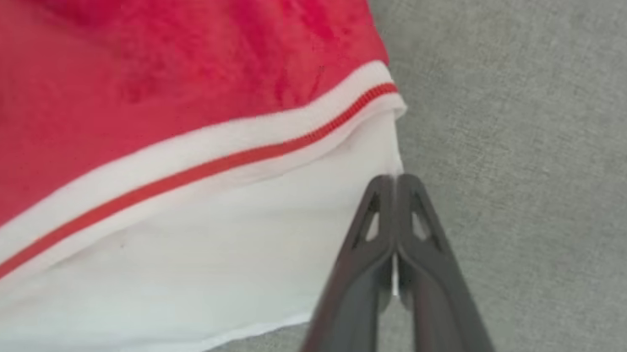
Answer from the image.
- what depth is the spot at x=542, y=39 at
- 14.6 centimetres from the camera.
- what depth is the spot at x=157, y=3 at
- 13.6 centimetres from the camera.
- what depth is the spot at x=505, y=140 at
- 15.2 centimetres from the camera.
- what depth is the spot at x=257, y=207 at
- 13.7 centimetres from the camera.
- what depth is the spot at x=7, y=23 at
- 13.4 centimetres from the camera.
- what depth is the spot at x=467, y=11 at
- 14.3 centimetres from the camera.
